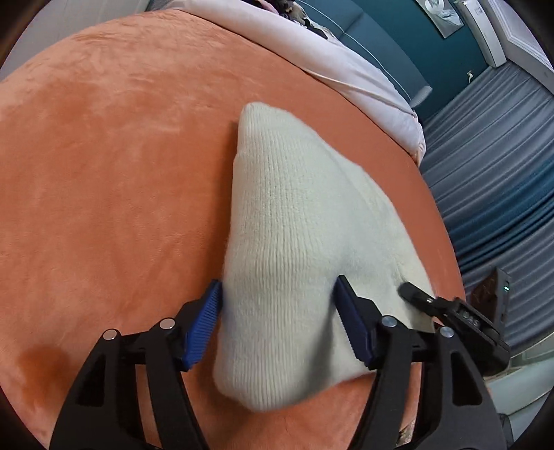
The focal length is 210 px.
Prompt: Estimate depth: the point at (429,241). Report lengths in centimeters.
Response: 57.3

Prompt: What's the distance to the point at (246,83) from the camera position? Report lengths in centimeters.
Response: 32.4

Prompt: need distance the point at (335,285) to the point at (429,102)
Report lengths in centimeters.
Response: 252.9

Prompt: The point at (335,285) is how far from the camera? Report lengths in centimeters.
Response: 11.5

Prompt: Which one's nearer, the point at (403,336) or the point at (429,102)?
Response: point at (403,336)

Prompt: Calculate the distance from the point at (317,128) to the point at (313,270). Report lengths in centimeters.
Response: 36.8

Prompt: How far is the point at (403,336) to the point at (429,241)? Report lengths in centimeters.
Response: 68.8

Prompt: Which is closest to the camera between the point at (313,270) and the point at (317,128)?
Response: point at (313,270)

